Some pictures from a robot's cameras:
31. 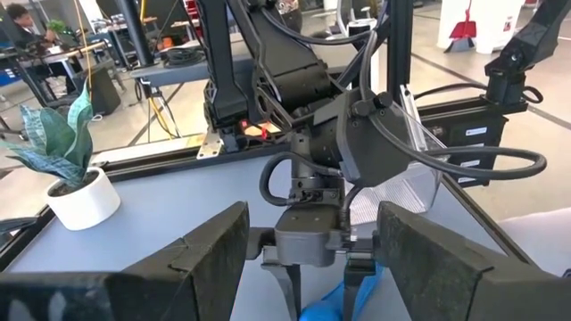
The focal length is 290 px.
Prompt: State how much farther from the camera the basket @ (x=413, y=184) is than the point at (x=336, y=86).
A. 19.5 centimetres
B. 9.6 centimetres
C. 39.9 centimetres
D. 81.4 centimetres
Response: B.

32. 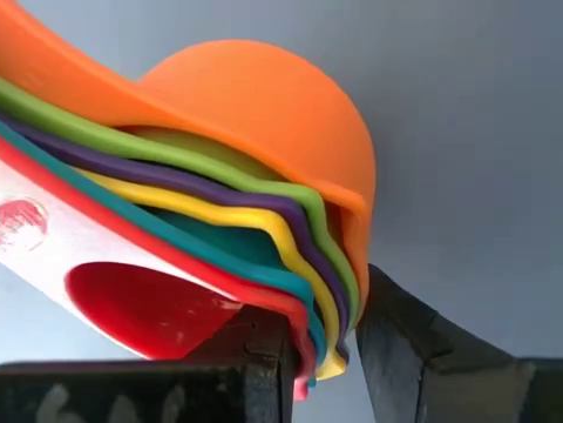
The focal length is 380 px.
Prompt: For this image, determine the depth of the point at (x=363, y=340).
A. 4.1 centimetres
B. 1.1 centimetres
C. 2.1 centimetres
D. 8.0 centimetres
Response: D.

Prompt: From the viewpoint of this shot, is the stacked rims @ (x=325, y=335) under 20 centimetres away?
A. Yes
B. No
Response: A.

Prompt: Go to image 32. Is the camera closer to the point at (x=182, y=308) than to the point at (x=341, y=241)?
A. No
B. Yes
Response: A.

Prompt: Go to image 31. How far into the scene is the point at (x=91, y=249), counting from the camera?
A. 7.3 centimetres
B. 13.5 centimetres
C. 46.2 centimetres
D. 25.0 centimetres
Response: C.

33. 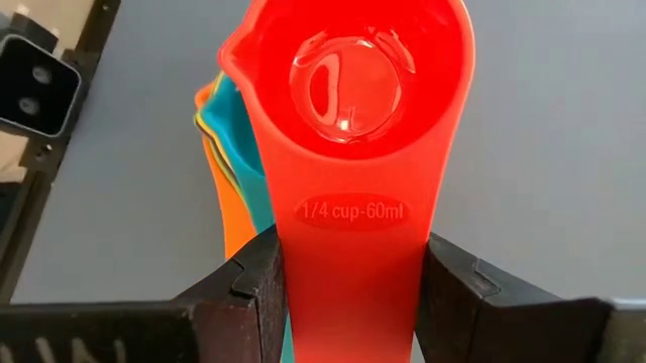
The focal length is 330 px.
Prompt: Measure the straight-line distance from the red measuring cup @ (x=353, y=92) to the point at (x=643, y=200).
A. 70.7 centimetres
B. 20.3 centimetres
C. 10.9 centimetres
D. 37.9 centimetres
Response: B.

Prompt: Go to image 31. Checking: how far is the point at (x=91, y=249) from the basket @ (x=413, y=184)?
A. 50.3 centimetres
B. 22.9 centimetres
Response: A.

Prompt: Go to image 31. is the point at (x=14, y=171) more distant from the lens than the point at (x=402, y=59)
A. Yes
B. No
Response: A.

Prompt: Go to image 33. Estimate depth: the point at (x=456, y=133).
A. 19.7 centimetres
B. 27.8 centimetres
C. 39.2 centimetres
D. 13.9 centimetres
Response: A.

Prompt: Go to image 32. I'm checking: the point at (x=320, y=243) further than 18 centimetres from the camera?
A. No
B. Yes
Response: A.

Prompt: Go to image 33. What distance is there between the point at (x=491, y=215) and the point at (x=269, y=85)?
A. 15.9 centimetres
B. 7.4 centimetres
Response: A.

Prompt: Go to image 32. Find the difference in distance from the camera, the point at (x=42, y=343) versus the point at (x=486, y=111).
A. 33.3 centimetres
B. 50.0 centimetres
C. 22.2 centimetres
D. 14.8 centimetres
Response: D.

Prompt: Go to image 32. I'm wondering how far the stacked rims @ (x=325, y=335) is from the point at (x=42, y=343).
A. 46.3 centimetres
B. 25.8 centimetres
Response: B.

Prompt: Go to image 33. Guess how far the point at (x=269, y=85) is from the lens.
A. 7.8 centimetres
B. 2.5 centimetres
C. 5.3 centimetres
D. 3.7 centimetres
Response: A.

